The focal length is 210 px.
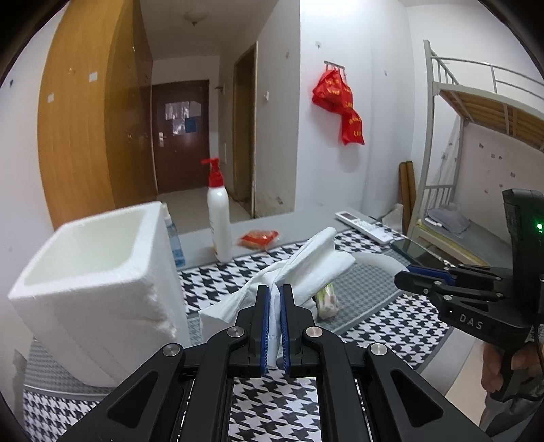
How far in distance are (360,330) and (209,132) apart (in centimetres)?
378.7

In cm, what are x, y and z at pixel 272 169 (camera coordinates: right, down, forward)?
(-1.0, -57.2, 173.8)

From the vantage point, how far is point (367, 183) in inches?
69.33

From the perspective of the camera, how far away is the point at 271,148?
65.83 inches

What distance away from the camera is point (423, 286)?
14.3cm

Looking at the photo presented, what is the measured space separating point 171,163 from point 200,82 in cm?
154.9

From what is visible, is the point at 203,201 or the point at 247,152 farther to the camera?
the point at 203,201

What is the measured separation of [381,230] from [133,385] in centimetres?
56.8

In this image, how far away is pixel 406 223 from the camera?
6.624 ft

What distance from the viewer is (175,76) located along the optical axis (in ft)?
8.17

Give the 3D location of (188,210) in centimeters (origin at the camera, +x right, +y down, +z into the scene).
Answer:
(-114.2, -34.0, 262.2)

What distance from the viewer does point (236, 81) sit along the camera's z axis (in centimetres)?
210.5

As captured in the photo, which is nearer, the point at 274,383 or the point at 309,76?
the point at 274,383

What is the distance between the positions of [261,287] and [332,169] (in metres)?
1.58

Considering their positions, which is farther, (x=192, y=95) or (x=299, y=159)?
(x=192, y=95)

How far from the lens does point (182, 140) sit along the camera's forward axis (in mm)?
3097

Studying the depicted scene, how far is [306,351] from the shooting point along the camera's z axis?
0.07 meters

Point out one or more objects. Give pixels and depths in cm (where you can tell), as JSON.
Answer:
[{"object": "white foam box", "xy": [91, 268]}, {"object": "small green-patterned packet", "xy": [326, 301], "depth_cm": 27.4}, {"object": "white folded tissue", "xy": [306, 265], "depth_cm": 13.8}, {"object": "bunk bed", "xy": [488, 108]}]
